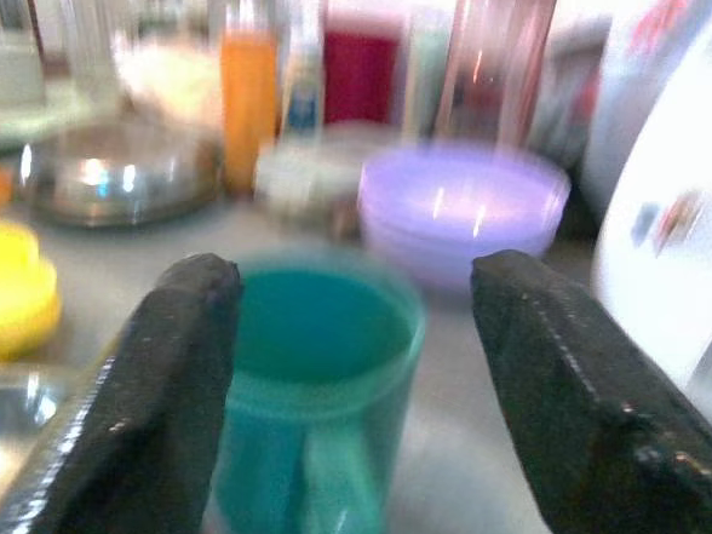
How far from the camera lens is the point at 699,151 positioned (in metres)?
0.256

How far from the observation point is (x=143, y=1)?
2.158 ft

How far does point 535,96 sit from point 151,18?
0.556 m

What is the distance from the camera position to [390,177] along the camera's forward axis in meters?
0.360

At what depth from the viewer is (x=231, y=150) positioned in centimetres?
44.7

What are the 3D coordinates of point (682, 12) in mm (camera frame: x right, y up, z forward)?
(260, 203, 387)

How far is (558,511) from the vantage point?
0.223 ft

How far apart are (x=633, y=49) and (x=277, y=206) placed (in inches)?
12.33

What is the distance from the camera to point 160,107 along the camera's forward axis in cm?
47.4

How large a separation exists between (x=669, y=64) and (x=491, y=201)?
0.183 metres

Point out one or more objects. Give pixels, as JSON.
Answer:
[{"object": "mug", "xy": [313, 392]}]

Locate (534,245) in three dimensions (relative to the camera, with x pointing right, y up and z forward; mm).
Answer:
(106, 13, 291)

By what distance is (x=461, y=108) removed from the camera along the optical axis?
1.336ft

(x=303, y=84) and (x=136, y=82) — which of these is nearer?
(x=136, y=82)

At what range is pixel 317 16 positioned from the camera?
56.9 centimetres

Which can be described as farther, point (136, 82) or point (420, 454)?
point (136, 82)

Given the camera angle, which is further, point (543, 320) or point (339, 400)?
point (339, 400)
